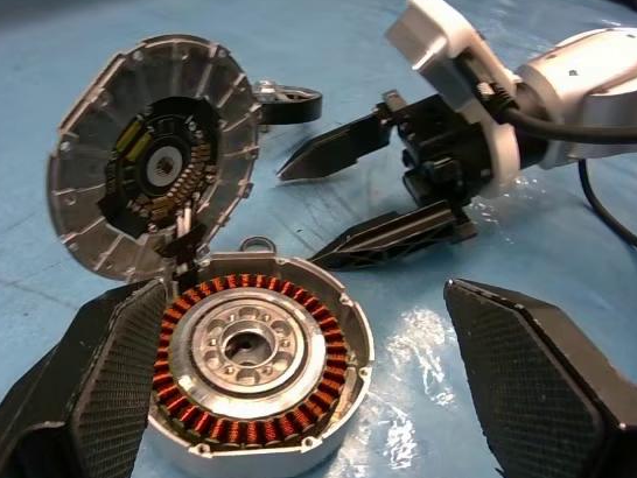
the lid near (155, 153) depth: 154mm
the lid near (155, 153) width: 82mm
